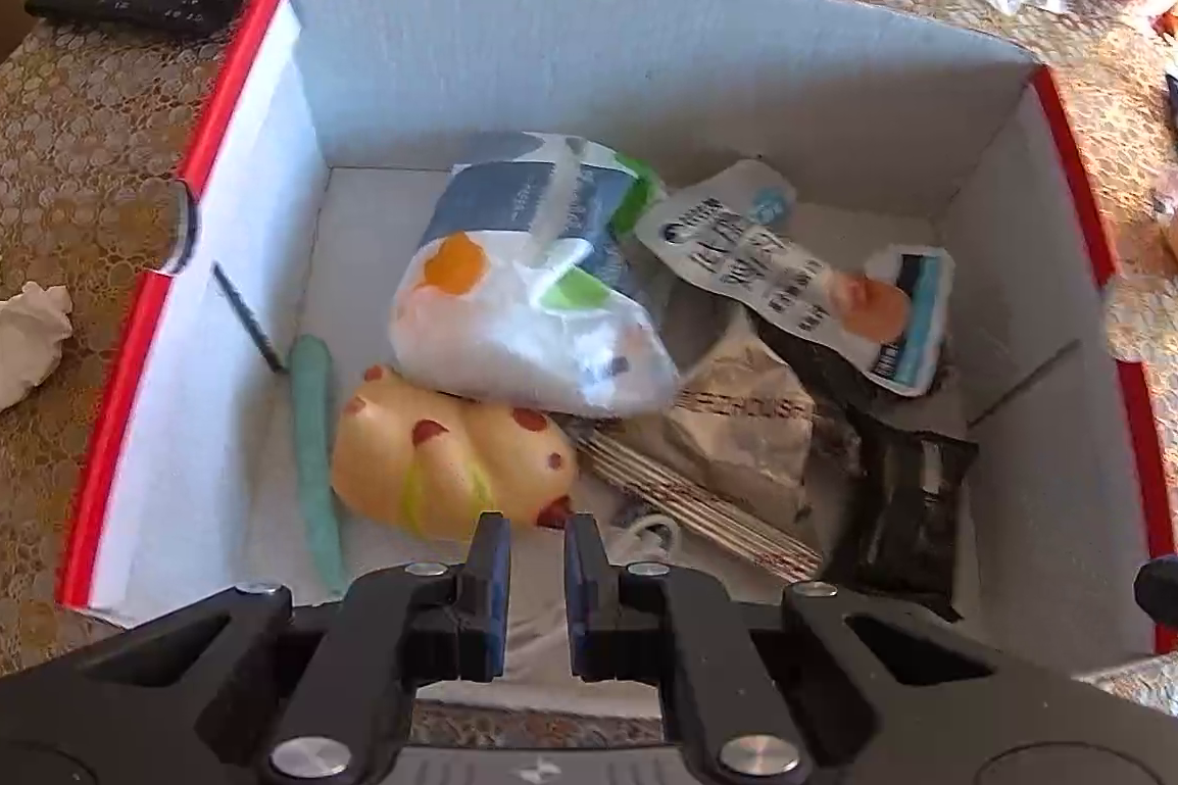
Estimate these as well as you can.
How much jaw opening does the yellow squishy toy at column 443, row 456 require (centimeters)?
4 cm

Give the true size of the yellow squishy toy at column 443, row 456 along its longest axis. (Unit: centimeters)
7 cm

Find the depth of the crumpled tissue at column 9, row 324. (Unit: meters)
0.26 m

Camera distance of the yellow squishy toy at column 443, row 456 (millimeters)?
216 mm

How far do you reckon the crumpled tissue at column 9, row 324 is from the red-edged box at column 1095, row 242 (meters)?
0.39 m

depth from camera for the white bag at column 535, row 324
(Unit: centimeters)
21 cm

